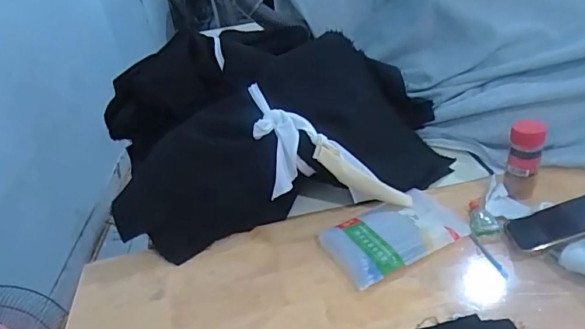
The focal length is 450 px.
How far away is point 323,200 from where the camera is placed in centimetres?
69.8

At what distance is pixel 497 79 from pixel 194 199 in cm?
52.7

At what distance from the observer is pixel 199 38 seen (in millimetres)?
799

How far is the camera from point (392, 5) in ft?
3.009

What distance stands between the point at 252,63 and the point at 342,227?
35.1 cm

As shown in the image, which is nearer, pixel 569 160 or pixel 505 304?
pixel 505 304

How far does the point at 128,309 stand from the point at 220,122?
11.09 inches

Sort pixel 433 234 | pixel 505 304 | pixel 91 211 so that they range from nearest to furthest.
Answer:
pixel 505 304, pixel 433 234, pixel 91 211

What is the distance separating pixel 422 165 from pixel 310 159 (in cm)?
19.9

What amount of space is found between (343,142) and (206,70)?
0.978 feet

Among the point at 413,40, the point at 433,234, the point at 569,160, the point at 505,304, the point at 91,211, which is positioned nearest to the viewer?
the point at 505,304

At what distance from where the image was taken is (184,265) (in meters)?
0.604

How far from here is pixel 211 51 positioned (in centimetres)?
80.0

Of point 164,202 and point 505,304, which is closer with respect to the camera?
point 505,304

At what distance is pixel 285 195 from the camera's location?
2.131 feet

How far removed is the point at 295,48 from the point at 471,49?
29.5 centimetres

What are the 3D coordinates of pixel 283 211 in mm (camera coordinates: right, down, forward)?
(-13, 69, 664)

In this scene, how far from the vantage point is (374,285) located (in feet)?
1.744

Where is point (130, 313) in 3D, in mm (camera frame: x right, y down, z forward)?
(-198, 183, 555)

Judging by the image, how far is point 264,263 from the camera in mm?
593

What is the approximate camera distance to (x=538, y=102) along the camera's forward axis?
71.3 cm

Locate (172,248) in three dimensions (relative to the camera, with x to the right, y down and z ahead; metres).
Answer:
(-0.163, 0.115, 0.618)

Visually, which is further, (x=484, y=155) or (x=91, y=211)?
(x=91, y=211)
